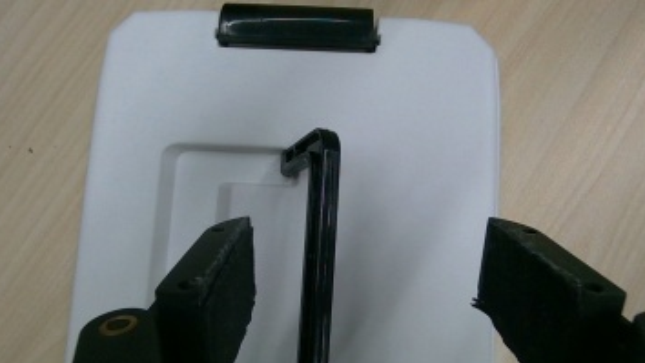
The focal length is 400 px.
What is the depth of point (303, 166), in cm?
14.9
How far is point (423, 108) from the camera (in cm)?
16.8
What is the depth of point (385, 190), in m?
0.17
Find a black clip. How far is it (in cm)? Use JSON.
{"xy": [297, 26], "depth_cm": 16.8}
